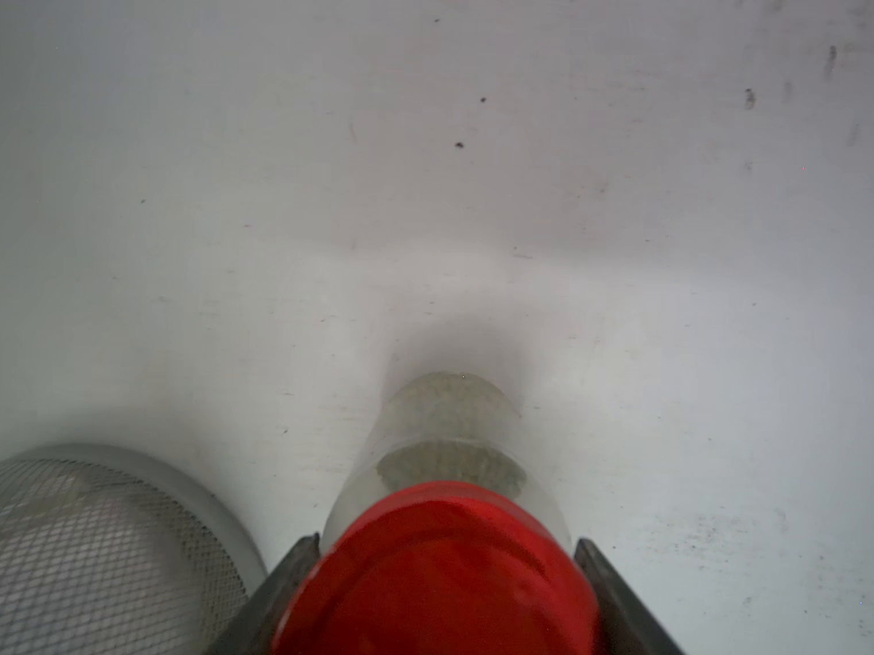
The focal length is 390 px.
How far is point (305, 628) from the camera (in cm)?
6.2
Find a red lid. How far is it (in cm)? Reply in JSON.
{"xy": [447, 595], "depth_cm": 6.2}
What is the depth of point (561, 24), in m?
0.17
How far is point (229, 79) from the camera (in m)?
0.18
